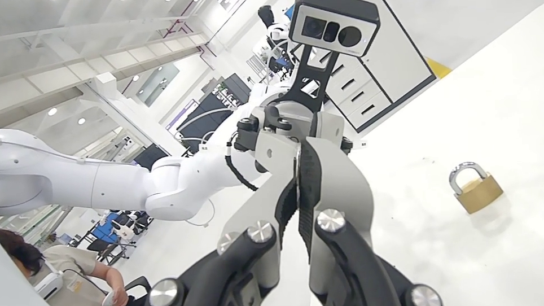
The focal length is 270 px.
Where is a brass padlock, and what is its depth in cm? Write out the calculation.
Location: (479, 192)
Endpoints: (456, 196), (488, 174)
Apparent span = sqrt((488 - 456)**2 + (196 - 174)**2) = 39 px
Real span ~ 4.0 cm
Distance from the camera = focal length * real span / apparent span = 270 * 4.0 / 39 = 27.7 cm
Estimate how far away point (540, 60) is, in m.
0.383
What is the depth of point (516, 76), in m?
0.401
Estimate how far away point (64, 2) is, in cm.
358.5
